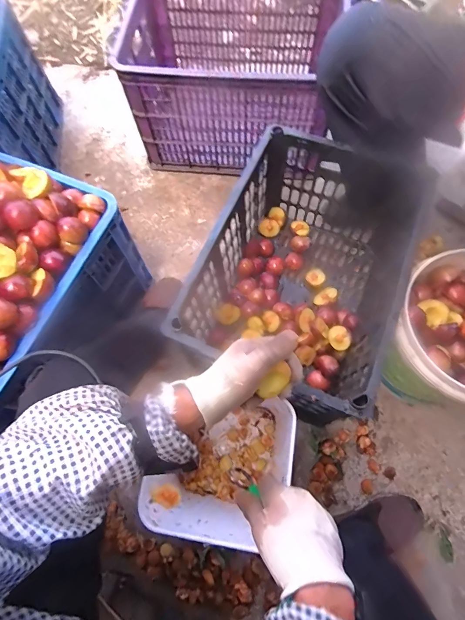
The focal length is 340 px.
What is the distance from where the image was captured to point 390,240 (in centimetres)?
85.6

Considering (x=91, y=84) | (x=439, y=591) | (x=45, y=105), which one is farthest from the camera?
(x=91, y=84)

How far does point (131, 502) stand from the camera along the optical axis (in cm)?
72.5

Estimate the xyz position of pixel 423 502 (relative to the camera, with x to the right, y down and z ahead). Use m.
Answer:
(0.394, 0.397, 0.698)

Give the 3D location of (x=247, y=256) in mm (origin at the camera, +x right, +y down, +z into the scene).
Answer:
(37, -134, 851)

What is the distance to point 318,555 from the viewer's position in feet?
1.03

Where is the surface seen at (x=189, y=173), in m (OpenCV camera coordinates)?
(-0.134, -0.422, 1.044)

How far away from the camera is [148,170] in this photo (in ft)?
3.43

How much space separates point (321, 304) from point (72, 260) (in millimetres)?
526

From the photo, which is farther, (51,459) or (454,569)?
(454,569)

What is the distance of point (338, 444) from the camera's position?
2.400ft

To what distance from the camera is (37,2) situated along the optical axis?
4.436 ft

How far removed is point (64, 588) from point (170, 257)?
0.75m

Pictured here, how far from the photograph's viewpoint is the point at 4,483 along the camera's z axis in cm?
29.0

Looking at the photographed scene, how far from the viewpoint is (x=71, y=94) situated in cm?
114.4

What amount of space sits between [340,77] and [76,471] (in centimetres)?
76.6

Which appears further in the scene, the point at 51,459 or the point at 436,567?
the point at 436,567

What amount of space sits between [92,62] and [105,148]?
466mm

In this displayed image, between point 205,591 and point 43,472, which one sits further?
point 205,591

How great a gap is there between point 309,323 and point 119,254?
1.406 feet

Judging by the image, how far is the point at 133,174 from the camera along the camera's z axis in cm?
105.0

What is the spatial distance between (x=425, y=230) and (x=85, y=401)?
3.095ft

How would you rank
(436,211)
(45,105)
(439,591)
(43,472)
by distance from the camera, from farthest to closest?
(45,105), (436,211), (439,591), (43,472)
